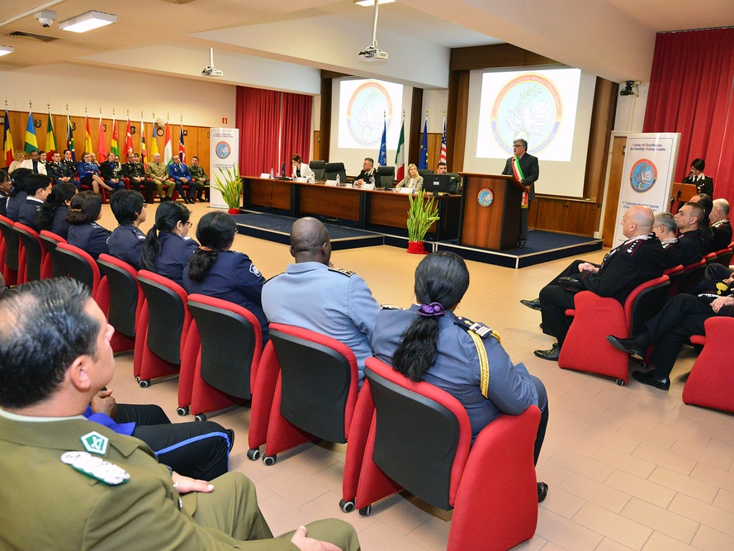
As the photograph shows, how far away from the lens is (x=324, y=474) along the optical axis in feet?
7.93

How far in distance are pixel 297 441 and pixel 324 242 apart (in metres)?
0.94

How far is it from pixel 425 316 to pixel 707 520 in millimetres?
1544

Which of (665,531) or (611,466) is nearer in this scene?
(665,531)

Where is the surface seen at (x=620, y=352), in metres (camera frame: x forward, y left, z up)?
(3.53, -1.64, -0.50)

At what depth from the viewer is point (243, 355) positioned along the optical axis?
8.15 ft

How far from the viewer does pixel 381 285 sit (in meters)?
5.96

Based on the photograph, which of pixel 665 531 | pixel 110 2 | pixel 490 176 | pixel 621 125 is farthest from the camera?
pixel 621 125

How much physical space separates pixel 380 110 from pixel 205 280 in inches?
421

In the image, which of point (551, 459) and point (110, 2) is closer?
point (551, 459)

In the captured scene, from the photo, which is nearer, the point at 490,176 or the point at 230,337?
the point at 230,337

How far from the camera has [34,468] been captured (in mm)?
914

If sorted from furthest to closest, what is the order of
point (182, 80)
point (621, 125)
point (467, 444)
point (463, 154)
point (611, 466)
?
point (182, 80) > point (463, 154) > point (621, 125) > point (611, 466) > point (467, 444)

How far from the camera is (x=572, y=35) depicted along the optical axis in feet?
21.8

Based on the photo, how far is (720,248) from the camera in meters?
5.02

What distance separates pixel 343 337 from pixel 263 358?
417 mm

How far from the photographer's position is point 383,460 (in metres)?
1.94

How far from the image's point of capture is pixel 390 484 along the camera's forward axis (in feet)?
7.13

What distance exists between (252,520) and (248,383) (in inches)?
44.1

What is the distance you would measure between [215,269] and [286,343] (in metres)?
0.82

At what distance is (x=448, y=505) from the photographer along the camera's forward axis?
70.4 inches

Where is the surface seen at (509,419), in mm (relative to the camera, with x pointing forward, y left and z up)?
(1799, -470, -472)

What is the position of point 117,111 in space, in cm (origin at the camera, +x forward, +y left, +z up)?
(1352, 608, 401)
